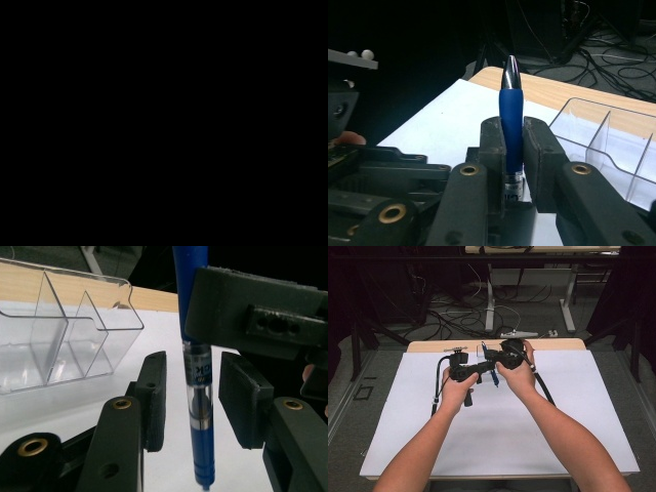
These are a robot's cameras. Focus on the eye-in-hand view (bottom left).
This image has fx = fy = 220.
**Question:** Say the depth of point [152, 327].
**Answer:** Around 39.9 cm.

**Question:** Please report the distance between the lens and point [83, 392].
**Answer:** Around 25.9 cm.

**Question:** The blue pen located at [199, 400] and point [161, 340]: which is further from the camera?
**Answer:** Point [161, 340].

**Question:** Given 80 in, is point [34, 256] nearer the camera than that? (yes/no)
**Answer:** Yes.

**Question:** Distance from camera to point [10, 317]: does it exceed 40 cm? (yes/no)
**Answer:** No.

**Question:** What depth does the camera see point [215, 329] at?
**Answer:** Around 7.2 cm.

